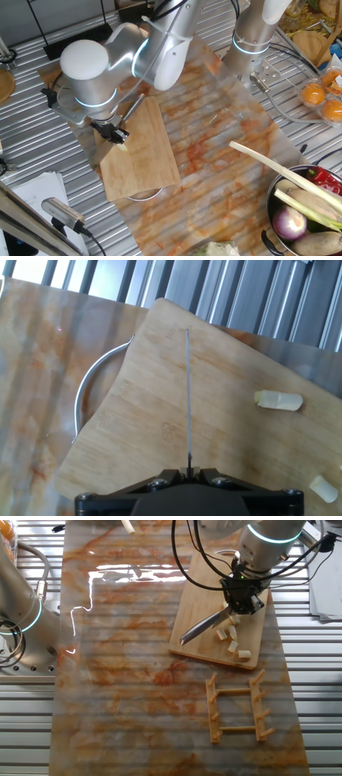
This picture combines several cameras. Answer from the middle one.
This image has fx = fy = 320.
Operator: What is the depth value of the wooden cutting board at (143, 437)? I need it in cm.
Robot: ~35.0 cm
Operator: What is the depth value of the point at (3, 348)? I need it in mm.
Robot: ~356 mm
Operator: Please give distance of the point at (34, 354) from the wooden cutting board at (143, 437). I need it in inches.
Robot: ~5.8 in
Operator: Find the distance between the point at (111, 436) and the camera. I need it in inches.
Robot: ~13.7 in
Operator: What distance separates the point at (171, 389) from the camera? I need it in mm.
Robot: ~350 mm
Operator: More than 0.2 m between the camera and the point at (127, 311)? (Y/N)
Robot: Y
